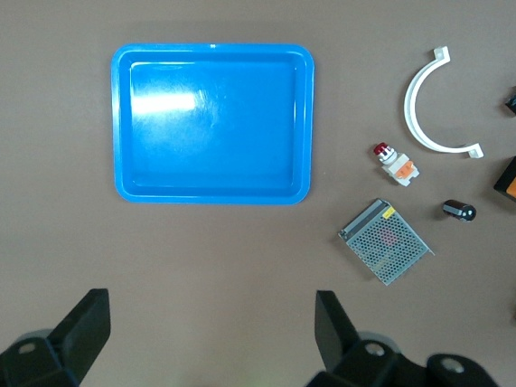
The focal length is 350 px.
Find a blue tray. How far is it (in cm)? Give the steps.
Pixel: (211, 118)
Opposite edges: (113, 124), (311, 124)
Apparent size = 311 - 113 = 198 px
Actual size: about 33.1 cm
Distance = focal length * actual size / apparent size = 350 * 33.1 / 198 = 58.5 cm
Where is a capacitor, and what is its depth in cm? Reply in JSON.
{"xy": [461, 210], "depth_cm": 57.8}
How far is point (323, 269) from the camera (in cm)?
64.4
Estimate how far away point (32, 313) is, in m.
0.661
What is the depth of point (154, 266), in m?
0.646
